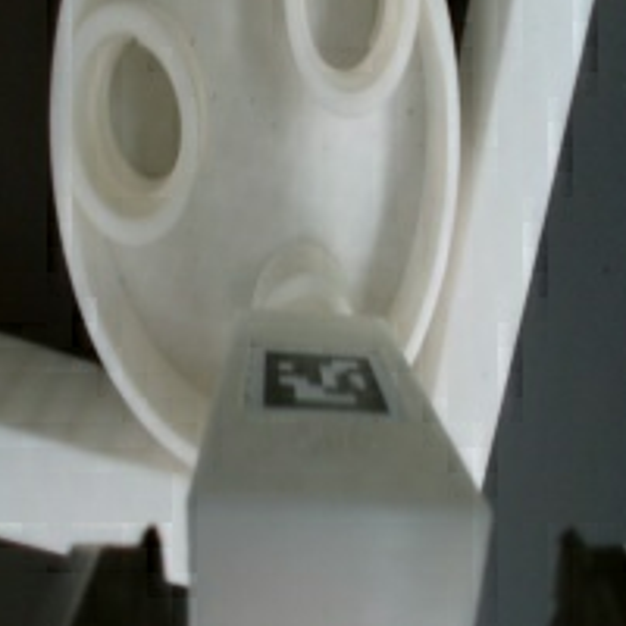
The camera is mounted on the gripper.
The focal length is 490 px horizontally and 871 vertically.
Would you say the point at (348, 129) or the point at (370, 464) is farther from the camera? The point at (348, 129).
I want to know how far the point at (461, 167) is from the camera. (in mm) Around 134mm.
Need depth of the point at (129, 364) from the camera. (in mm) Around 134mm.
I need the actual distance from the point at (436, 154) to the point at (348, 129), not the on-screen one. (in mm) Around 25mm.
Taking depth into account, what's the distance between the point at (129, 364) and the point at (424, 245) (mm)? Around 83mm.
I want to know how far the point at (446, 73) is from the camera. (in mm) Around 127mm.
